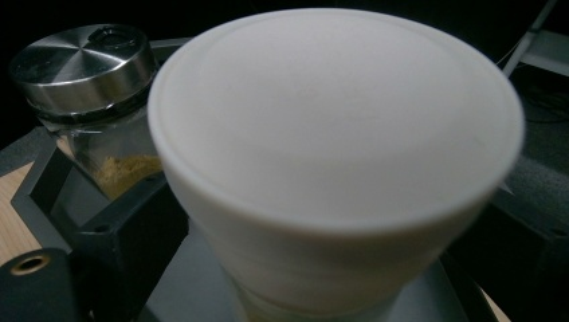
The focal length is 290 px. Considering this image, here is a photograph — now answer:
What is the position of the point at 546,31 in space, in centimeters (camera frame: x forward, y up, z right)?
(123.2, 54.8, 111.5)

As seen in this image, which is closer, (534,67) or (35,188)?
(35,188)

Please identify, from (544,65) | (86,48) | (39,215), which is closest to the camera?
(86,48)

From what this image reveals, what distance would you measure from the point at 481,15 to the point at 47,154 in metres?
1.844

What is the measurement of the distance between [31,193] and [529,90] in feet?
6.710

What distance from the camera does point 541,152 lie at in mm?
1256

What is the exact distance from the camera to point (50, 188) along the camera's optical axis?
7.65 inches

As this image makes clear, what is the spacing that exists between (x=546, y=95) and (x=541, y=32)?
0.437m

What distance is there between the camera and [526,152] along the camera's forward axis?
1.255m

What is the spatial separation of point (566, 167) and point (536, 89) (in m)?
0.564

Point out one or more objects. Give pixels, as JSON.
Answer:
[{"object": "wide white lid", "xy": [336, 121]}]

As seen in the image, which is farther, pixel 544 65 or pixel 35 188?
pixel 544 65

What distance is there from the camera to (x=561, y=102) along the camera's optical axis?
147.8 centimetres

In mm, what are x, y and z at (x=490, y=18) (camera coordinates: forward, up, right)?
(1424, 702, 1016)

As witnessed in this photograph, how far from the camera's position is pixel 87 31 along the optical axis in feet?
0.380

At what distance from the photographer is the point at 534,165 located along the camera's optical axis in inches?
47.35

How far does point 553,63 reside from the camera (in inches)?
48.20

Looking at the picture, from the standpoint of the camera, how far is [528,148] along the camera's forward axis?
127.2cm
